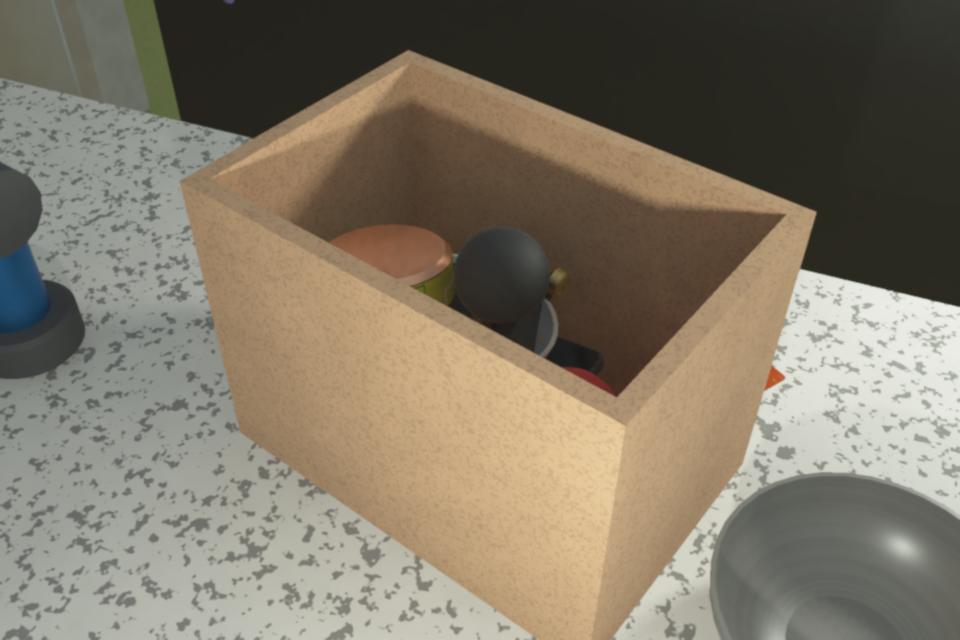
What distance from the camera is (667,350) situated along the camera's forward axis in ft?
1.545

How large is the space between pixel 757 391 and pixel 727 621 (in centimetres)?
14.5

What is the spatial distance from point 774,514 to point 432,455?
0.226 metres

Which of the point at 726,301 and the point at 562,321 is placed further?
the point at 562,321

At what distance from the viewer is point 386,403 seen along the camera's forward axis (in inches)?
22.04

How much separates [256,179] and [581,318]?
24.7 cm

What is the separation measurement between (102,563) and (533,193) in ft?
1.214

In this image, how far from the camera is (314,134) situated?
0.628m

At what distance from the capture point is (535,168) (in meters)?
0.654

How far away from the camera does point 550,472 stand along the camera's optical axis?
1.618ft

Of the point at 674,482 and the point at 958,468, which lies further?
the point at 958,468

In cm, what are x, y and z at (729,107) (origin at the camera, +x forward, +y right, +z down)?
(118.1, 29.7, -25.3)

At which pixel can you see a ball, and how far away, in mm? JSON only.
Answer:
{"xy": [501, 275], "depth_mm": 557}

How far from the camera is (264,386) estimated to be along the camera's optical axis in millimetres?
650

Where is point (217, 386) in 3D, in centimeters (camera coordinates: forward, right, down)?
(75.3, -19.9, 5.0)

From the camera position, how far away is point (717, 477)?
0.650 meters

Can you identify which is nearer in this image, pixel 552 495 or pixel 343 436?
pixel 552 495

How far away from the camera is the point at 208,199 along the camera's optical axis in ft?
1.840
